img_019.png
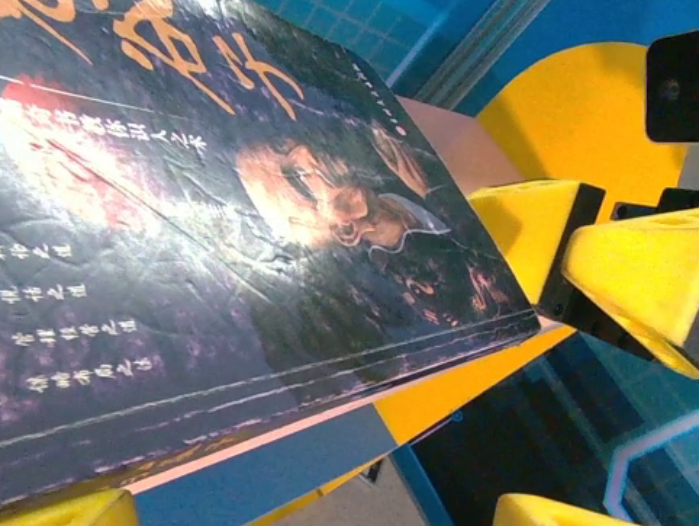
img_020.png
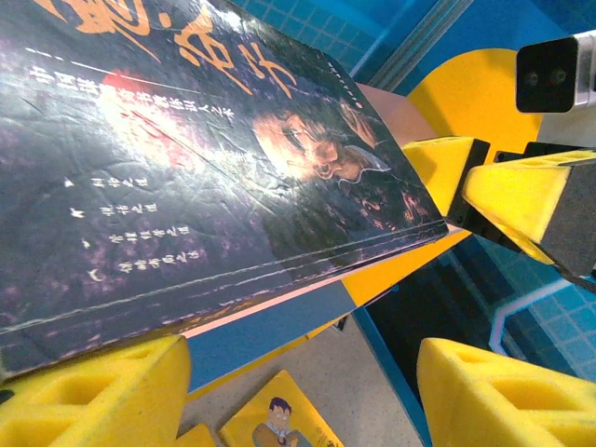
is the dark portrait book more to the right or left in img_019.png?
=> left
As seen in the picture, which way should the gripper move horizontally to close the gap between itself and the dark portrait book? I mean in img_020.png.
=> left
